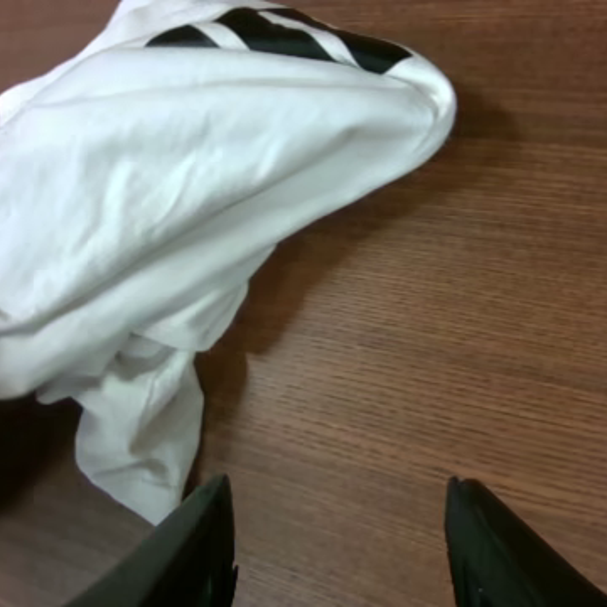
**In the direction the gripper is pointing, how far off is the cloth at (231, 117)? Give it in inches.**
5.6

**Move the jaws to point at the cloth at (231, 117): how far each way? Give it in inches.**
1.8 to the left, 1.9 up

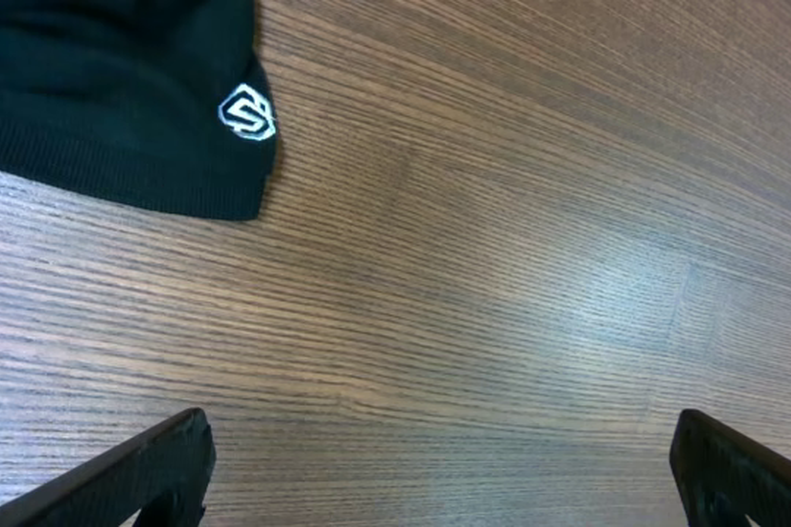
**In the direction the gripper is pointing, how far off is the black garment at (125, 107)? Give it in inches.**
2.4

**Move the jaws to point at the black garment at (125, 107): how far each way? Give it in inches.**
3.3 to the left, 2.2 up

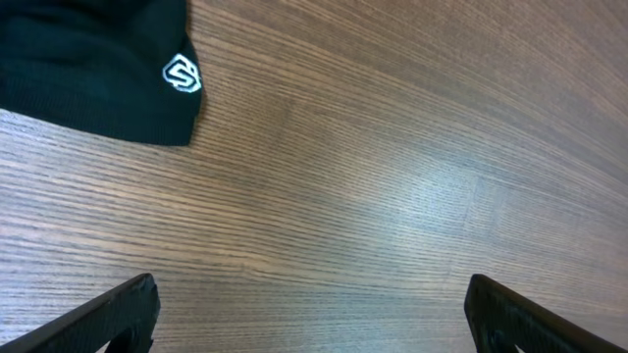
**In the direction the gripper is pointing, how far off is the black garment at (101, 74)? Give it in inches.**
2.4

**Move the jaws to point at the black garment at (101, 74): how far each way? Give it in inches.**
3.3 to the left, 2.1 up

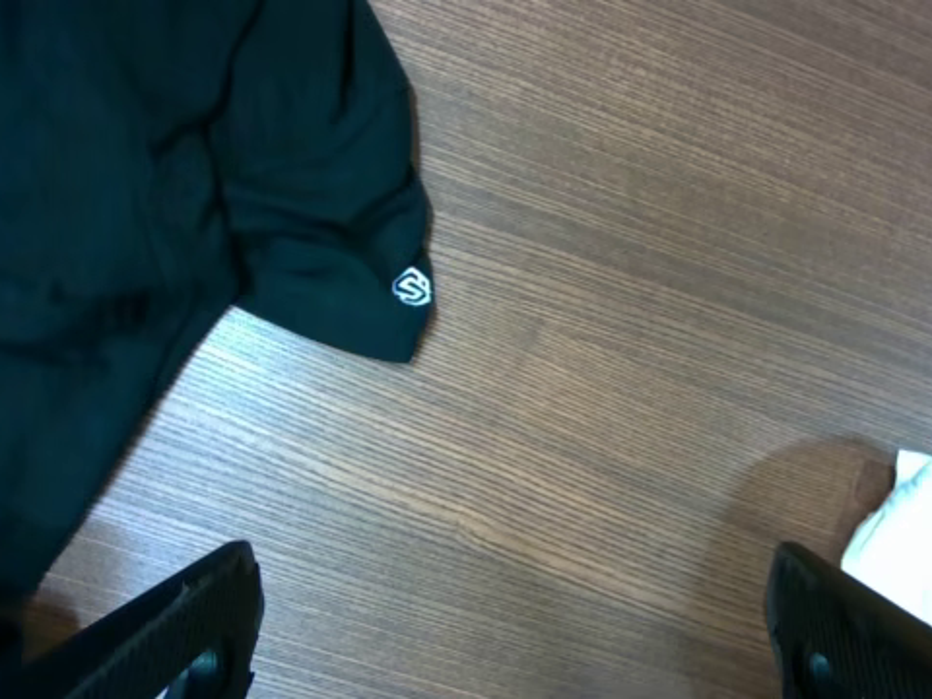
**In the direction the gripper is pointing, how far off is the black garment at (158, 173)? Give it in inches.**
6.6

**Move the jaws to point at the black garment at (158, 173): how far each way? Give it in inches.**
5.3 to the left, 1.1 up

